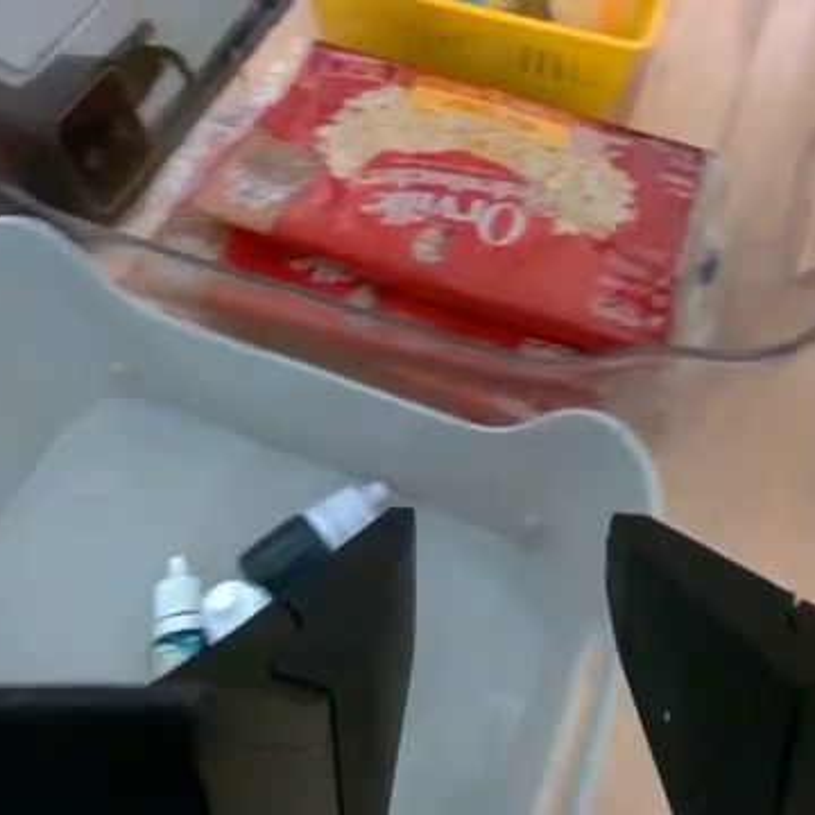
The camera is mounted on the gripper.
Increasing the gripper's distance from the white bin located at <114, 442> requires a lateral move to the right.
The photo shows the white bin located at <114, 442>, relative to the yellow basket located at <562, 66>, on the left.
To reach the white bin located at <114, 442>, the red popcorn packet located at <508, 207> would have to move horizontally in the image, toward the left.
Considering only the image's vertical axis, the way the red popcorn packet located at <508, 207> lies from the yellow basket located at <562, 66> is down.
